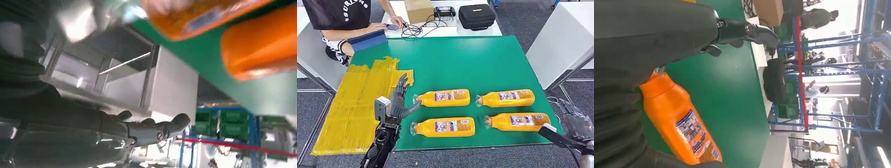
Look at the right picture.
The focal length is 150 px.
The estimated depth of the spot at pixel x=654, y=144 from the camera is 24.7 cm.
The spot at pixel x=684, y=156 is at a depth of 26.3 cm.
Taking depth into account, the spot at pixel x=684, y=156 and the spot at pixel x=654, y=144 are 5.4 cm apart.
